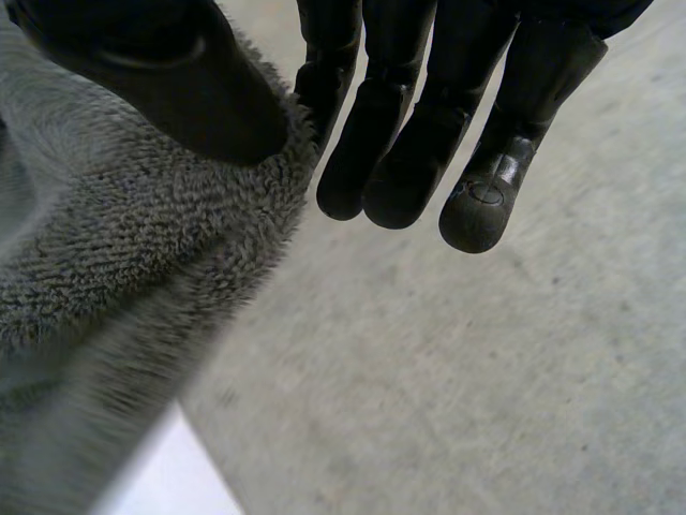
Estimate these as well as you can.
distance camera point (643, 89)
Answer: I'd estimate 702 mm.
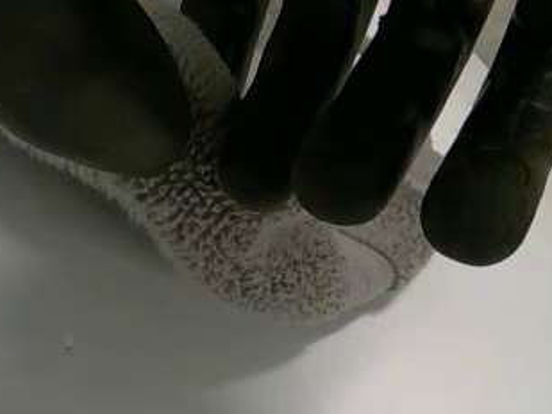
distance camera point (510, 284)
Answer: I'd estimate 409 mm.
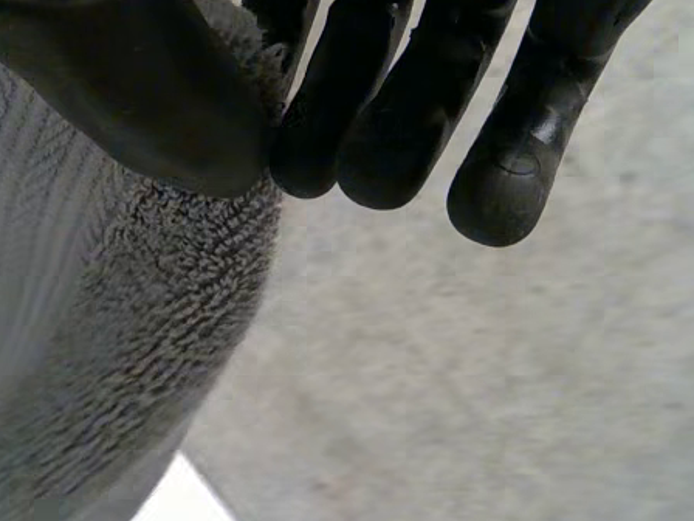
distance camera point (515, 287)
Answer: I'd estimate 691 mm.
